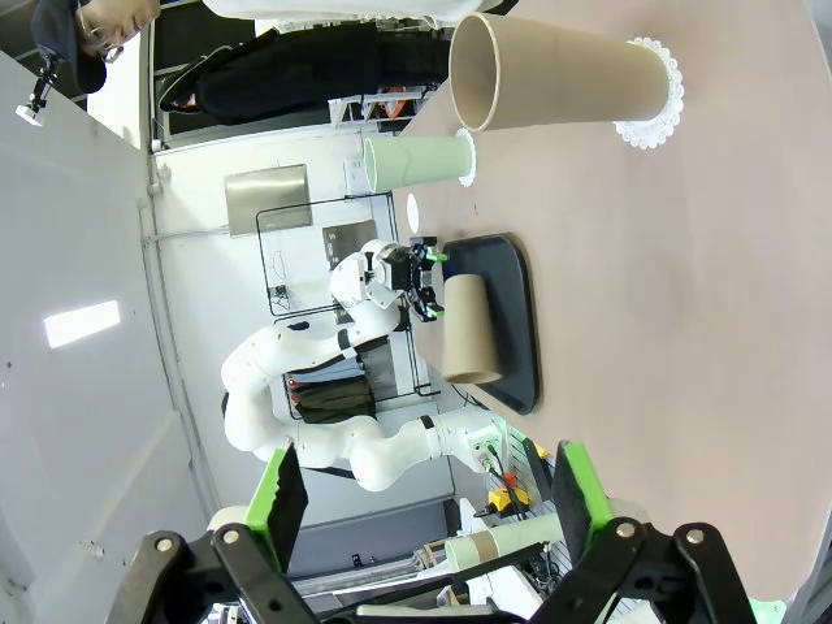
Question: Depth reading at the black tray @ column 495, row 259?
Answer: 69 centimeters.

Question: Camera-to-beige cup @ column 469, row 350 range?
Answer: 70 centimeters.

